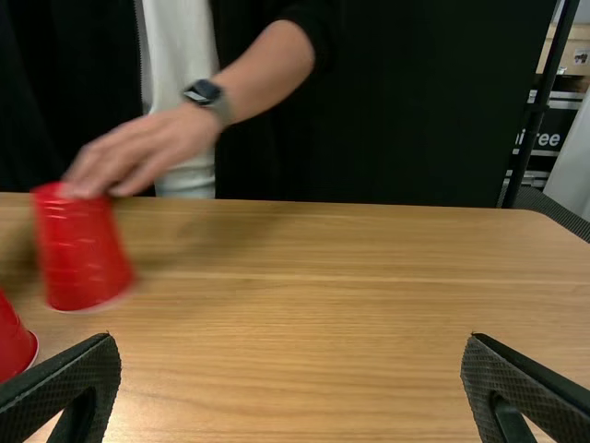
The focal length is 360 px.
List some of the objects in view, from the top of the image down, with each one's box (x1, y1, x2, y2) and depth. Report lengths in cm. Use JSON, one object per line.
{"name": "black metal pole", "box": [502, 0, 580, 208], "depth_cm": 101.7}
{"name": "smartwatch", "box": [183, 79, 232, 127], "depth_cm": 42.2}

